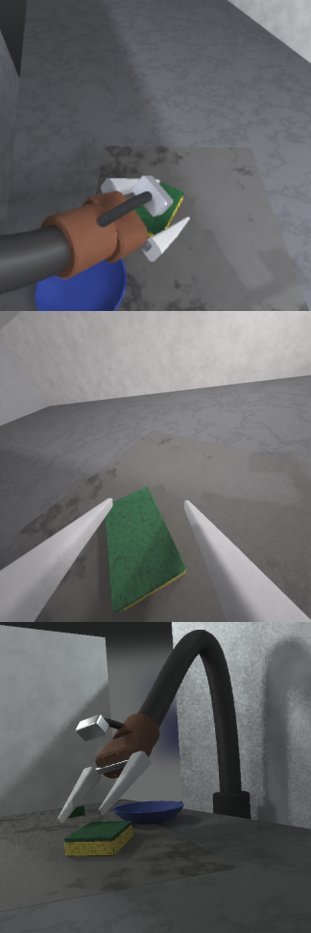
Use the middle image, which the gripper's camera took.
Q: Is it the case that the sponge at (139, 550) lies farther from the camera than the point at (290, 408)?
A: No.
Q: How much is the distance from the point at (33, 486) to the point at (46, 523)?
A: 14.6 cm.
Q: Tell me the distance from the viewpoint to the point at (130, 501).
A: 17.1 cm.
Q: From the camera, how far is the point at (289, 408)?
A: 31.3 cm.
